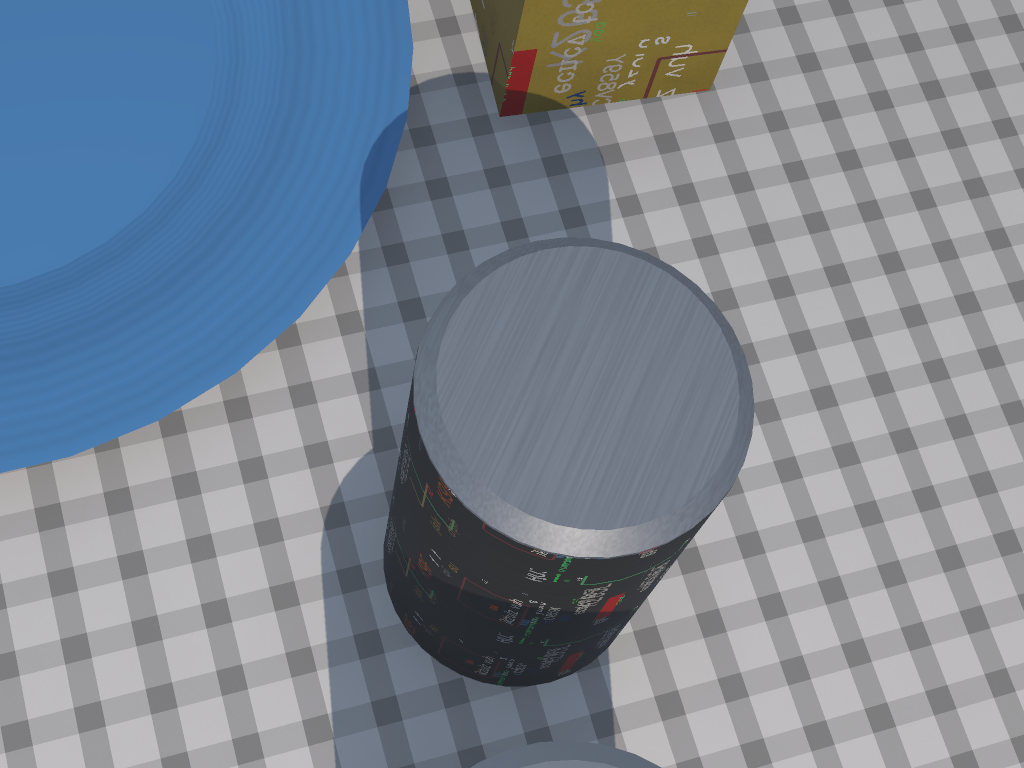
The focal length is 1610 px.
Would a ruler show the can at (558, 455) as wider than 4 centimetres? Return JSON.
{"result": true}
